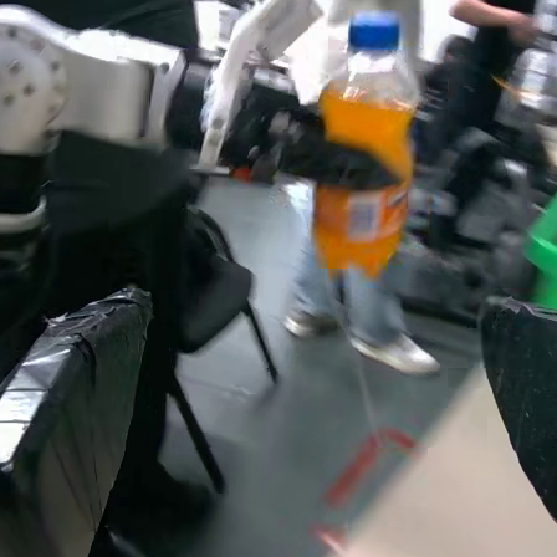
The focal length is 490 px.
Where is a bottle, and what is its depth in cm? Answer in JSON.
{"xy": [369, 101], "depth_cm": 28.4}
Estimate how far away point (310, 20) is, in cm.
28.3
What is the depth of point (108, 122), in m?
0.301
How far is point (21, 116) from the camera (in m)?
0.277
